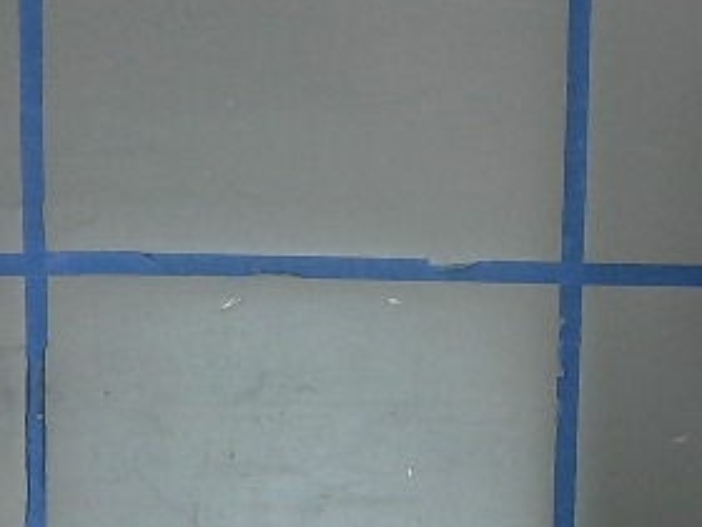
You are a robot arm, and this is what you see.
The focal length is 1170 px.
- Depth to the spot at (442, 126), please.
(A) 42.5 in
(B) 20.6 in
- (B)
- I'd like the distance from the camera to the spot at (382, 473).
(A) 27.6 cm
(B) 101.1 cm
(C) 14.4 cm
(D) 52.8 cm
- (D)
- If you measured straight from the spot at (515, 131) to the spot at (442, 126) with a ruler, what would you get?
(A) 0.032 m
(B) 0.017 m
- (A)
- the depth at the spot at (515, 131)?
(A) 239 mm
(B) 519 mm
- (B)
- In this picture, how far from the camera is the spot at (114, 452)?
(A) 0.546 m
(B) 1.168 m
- (A)
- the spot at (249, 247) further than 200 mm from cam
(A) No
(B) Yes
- (B)
